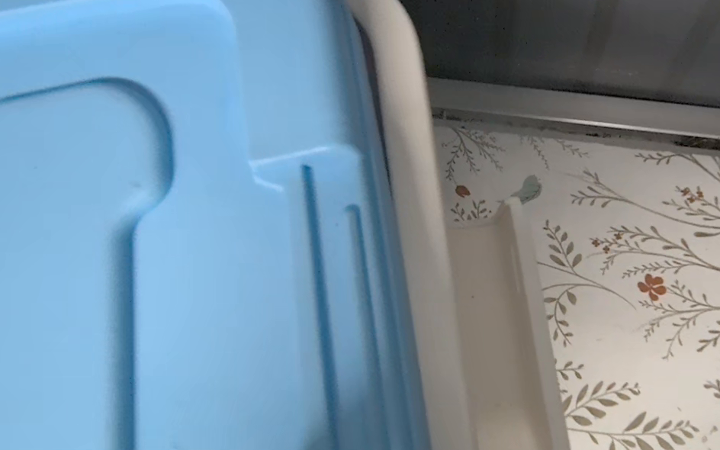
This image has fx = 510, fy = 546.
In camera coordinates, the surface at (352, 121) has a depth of 12 cm.
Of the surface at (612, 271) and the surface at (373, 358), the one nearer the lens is the surface at (373, 358).
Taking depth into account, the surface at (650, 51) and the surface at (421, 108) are 23 cm apart.
